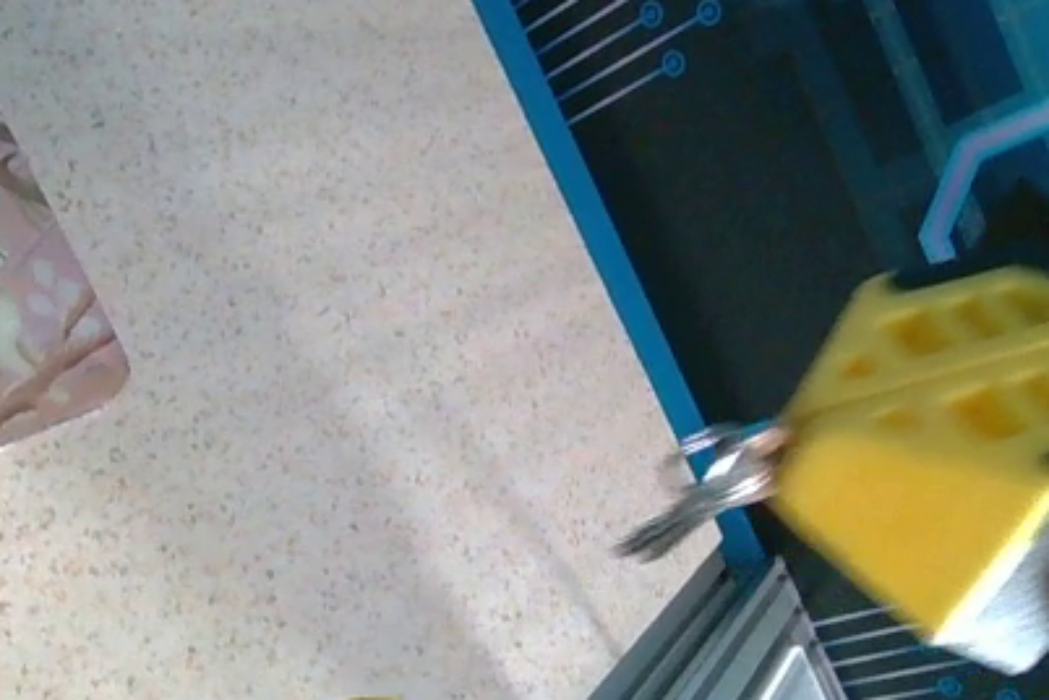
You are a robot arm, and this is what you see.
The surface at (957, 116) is 25 cm above the table.
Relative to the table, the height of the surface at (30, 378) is 9 cm.
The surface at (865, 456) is 32 cm above the table.
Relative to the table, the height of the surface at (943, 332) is 33 cm.
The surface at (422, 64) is 0 cm above the table.
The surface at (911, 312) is 33 cm above the table.
